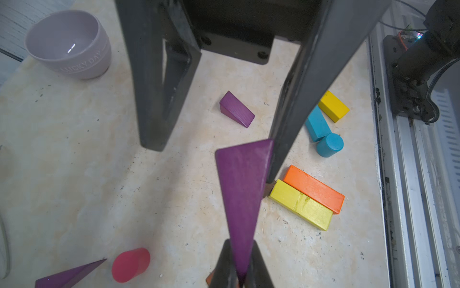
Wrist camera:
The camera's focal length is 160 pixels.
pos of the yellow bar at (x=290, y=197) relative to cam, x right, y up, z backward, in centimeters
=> (7.8, -6.0, -23.1)
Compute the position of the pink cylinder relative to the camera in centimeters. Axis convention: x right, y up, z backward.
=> (-12.0, -11.8, -18.5)
